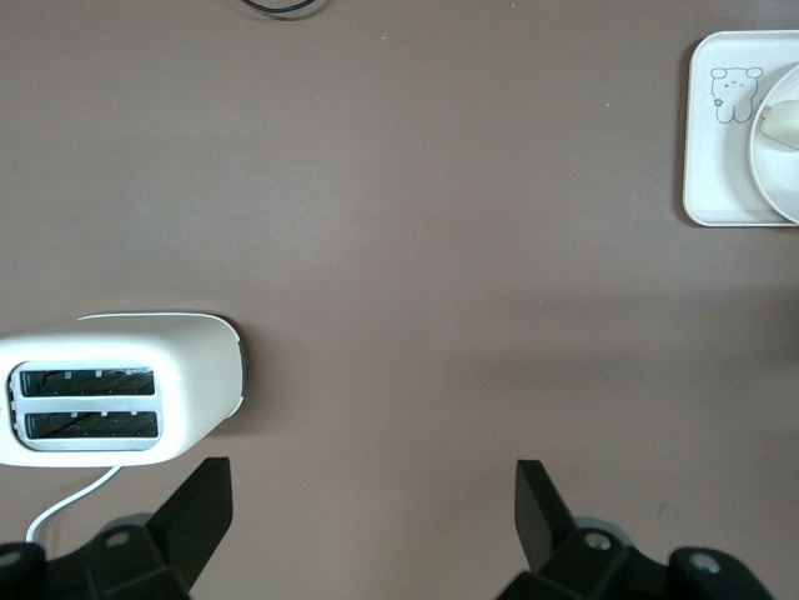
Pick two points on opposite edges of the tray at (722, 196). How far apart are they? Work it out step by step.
True size ≈ 22.1 cm
Opposite edges: (740, 31), (740, 225)
Size in the image = 225 - 31 = 194 px
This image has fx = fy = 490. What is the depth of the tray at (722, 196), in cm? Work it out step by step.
Depth = focal length · true size / size in the image = 490 · 22.1 / 194 = 55.8 cm
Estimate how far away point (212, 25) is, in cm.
56.1
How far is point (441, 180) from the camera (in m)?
0.574
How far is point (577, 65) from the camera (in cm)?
56.2
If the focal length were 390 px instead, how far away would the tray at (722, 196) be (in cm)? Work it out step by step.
Depth = focal length · true size / size in the image = 390 · 22.1 / 194 = 44.4 cm
